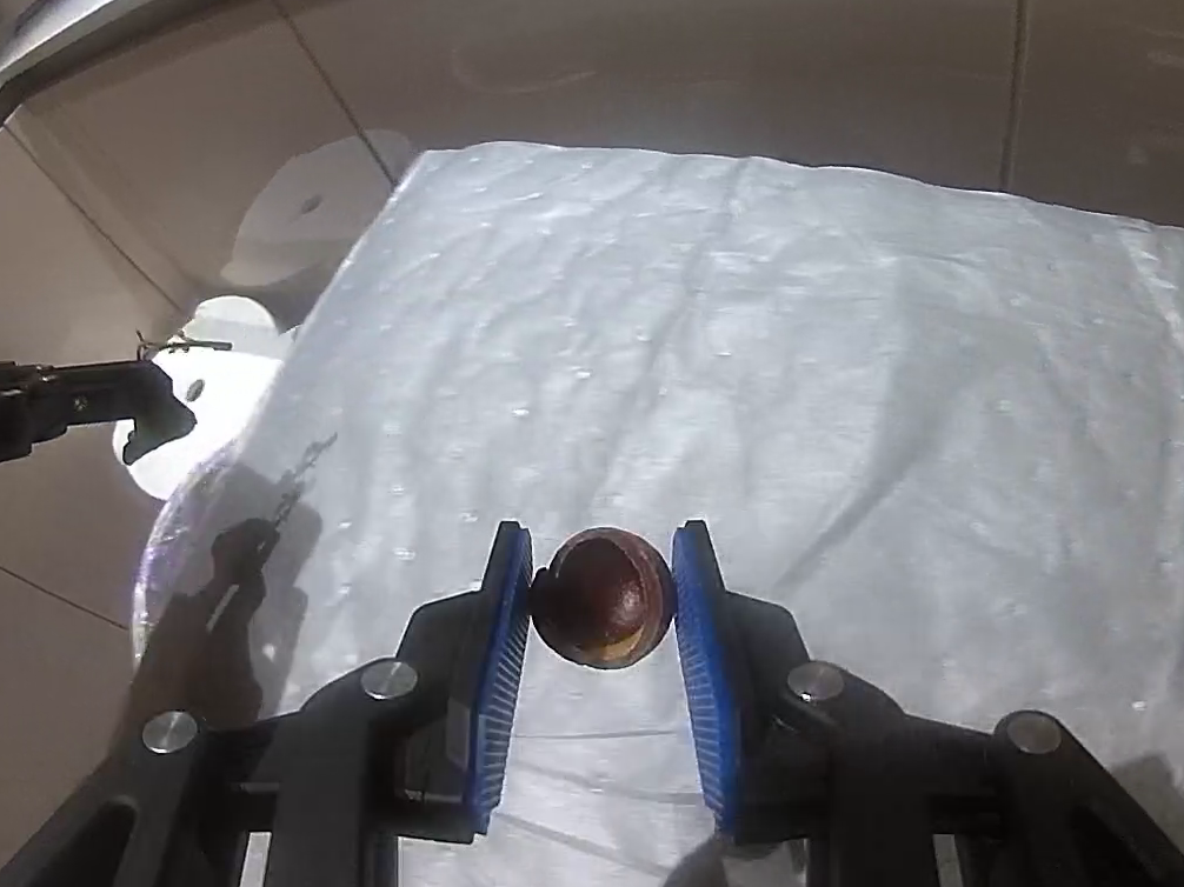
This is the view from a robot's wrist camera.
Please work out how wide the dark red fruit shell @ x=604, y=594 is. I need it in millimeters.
23 millimeters
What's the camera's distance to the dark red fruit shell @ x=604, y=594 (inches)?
4.6 inches
